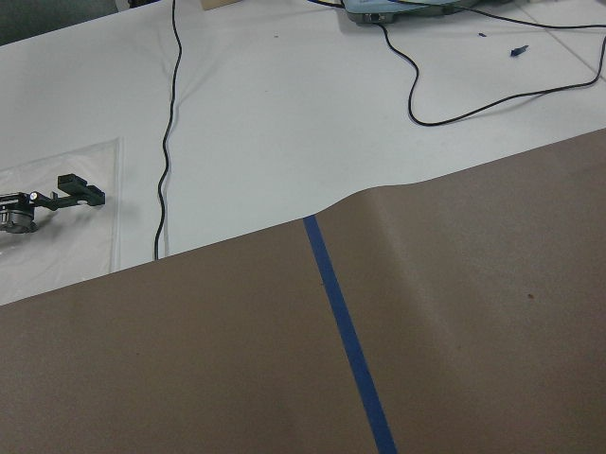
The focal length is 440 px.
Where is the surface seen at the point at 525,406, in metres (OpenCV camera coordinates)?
(0.127, 0.101, 0.251)

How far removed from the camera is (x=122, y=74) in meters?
0.715

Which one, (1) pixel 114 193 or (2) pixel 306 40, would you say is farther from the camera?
(2) pixel 306 40

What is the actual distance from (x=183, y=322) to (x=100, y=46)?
0.661 m

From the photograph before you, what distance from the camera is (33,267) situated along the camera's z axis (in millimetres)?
503

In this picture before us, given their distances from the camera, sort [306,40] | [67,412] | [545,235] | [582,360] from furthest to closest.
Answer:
[306,40] → [545,235] → [67,412] → [582,360]

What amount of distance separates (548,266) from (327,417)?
17.9 cm

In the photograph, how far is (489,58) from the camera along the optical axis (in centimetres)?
60.7

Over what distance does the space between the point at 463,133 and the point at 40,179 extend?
55.2 cm

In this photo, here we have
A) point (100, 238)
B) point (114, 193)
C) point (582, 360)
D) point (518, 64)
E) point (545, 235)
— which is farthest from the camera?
point (518, 64)

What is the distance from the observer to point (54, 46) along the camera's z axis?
2.631 ft

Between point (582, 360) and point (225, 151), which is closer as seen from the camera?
point (582, 360)

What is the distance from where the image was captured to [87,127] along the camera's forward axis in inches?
25.40

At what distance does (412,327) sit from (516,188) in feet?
0.470

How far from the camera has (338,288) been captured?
0.311 meters

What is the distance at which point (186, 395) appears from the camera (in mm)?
284

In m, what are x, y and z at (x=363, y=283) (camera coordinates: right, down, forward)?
(0.042, 0.038, 0.311)

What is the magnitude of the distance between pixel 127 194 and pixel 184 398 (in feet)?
1.117

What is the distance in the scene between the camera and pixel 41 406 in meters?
0.295

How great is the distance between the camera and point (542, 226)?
317 mm

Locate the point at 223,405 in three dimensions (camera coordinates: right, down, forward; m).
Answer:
(-0.050, 0.111, 0.277)

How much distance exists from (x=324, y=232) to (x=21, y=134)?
560 mm

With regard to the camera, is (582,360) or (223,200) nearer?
(582,360)
